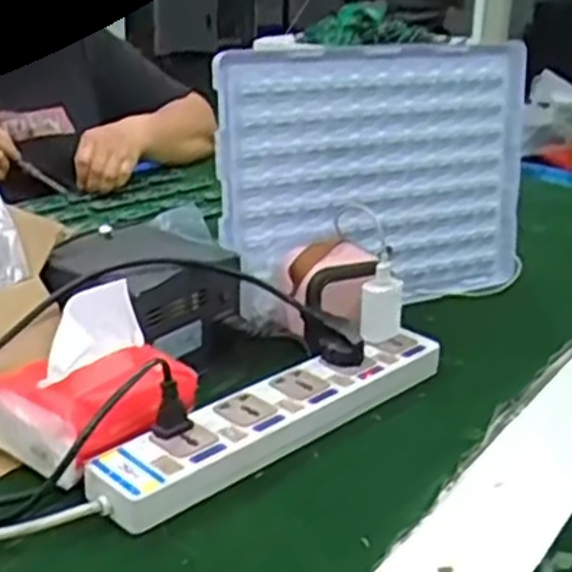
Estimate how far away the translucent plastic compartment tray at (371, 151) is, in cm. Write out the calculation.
Edge pixels: (216, 171), (520, 171)
Real size ≈ 29.8 cm
Size in the image = 520 - 216 = 304 px
Focal length ≈ 870 px
Distance from the camera = focal length * real size / size in the image = 870 * 29.8 / 304 = 85.3 cm
